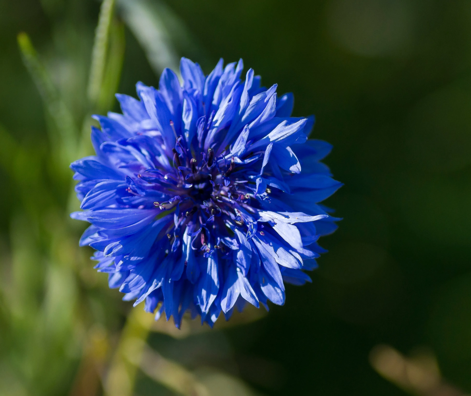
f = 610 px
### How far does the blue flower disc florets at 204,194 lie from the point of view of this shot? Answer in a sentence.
I'd estimate 94 mm.

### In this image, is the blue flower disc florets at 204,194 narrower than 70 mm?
yes

